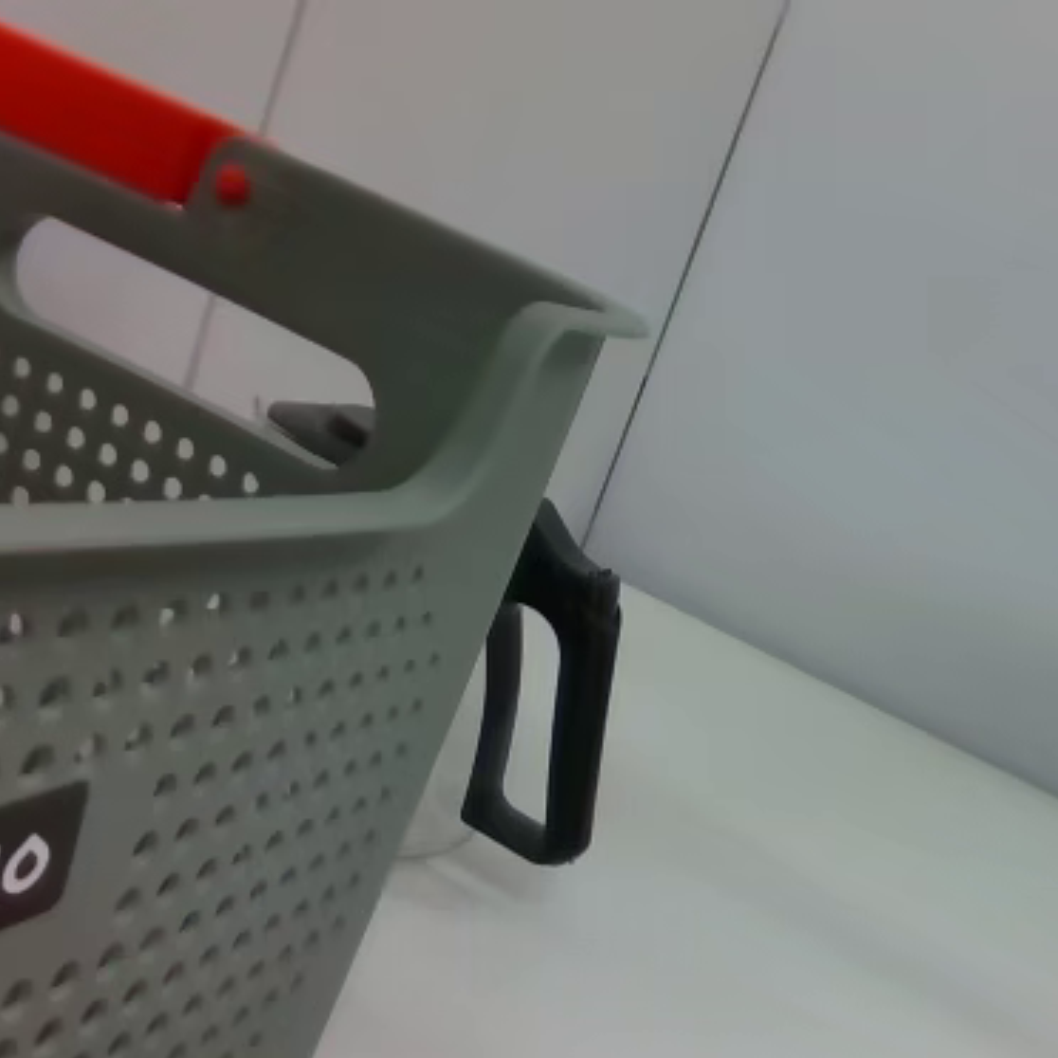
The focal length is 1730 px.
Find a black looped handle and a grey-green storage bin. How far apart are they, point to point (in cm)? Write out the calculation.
Black looped handle: pixel (558, 581), depth ≈ 50.2 cm
Grey-green storage bin: pixel (155, 652), depth ≈ 24.9 cm
Offset in the image plane ≈ 4.3 cm
Depth offset = 50.2 - 24.9 = 25.3 cm
Distance = sqrt(offset in the image plane^2 + depth offset^2) = sqrt(4.3^2 + 25.3^2) = 25.7 cm
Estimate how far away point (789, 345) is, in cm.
96.7
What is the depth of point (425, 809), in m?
0.577
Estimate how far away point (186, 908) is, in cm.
29.3
